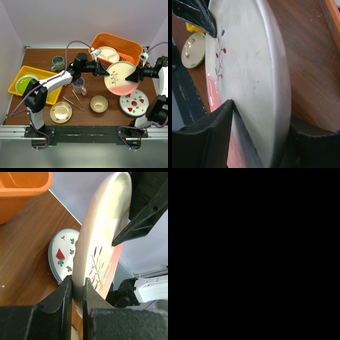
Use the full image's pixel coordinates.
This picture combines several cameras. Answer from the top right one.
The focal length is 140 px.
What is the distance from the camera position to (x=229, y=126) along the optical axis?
124 millimetres

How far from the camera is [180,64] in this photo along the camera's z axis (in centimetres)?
60.0

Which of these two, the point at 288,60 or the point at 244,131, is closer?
the point at 244,131

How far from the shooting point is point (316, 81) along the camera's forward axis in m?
0.335

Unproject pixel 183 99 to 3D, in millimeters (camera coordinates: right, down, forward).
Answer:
(-286, 63, 536)

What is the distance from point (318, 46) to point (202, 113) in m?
0.419

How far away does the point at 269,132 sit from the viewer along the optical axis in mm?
81

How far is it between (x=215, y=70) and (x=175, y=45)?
0.584 metres

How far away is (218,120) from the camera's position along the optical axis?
88 millimetres

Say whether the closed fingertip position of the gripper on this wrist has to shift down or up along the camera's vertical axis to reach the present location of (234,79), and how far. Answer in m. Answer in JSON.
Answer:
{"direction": "up", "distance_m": 0.025}

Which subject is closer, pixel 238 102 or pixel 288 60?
pixel 238 102

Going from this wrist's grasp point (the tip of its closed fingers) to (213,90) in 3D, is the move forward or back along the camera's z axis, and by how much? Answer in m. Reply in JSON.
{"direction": "forward", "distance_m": 0.065}

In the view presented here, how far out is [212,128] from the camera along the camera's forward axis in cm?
7.5

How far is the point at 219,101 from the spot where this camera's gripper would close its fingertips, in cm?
7.5

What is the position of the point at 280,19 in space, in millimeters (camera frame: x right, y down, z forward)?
(75, -196, 418)

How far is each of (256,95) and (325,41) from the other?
0.324 meters

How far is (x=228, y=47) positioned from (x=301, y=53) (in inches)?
10.46

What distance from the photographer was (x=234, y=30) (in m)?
0.132

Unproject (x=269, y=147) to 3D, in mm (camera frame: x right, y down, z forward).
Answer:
(8, 39, 82)

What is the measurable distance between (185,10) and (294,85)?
27.9 cm

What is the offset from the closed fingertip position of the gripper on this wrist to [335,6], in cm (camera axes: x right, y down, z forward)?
(11.2, -12.5, 3.9)

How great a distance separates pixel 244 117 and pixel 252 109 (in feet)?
0.060

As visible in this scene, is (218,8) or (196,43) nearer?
(218,8)

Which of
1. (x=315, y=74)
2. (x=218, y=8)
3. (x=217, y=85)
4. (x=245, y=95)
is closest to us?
(x=245, y=95)

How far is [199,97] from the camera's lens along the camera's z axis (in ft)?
1.655

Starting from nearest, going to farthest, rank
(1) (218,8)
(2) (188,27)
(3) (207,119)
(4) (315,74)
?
(3) (207,119), (1) (218,8), (4) (315,74), (2) (188,27)

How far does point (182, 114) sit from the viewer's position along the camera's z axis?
52.2 centimetres
